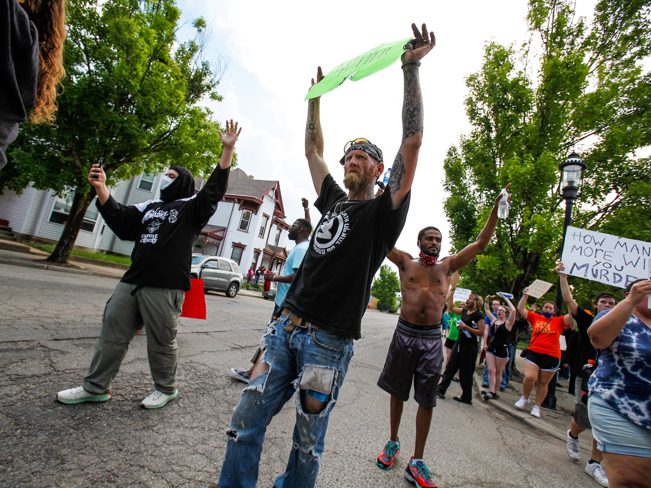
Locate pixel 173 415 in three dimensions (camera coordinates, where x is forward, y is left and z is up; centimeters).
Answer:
(280, 129, -146)

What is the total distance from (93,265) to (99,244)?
26.3 feet

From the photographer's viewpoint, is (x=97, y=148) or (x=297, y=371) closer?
(x=297, y=371)

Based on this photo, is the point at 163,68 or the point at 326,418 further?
the point at 163,68

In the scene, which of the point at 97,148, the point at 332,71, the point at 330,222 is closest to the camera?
the point at 330,222

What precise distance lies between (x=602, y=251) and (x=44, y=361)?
5964 mm

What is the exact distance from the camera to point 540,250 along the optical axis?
9.56 m

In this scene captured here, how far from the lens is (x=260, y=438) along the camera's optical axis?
1.57 metres

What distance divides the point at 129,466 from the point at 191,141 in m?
14.0

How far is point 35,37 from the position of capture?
1.35m

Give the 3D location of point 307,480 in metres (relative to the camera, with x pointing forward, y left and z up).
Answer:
(1.54, 0.08, -1.10)

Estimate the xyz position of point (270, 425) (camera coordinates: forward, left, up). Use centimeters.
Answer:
(309, 51, -169)

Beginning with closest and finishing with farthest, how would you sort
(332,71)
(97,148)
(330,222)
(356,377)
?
(330,222), (332,71), (356,377), (97,148)

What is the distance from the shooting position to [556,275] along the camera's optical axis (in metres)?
10.2

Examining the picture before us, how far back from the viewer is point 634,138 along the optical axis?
9.89 m

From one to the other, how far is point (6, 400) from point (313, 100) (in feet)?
10.8

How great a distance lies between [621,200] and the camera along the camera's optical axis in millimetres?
10507

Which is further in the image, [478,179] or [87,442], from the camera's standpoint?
[478,179]

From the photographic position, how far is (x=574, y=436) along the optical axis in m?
4.24

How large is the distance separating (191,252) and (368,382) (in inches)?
162

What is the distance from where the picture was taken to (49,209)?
19919 mm

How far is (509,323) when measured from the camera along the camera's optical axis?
706 centimetres

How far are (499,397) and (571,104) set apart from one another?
9417 mm
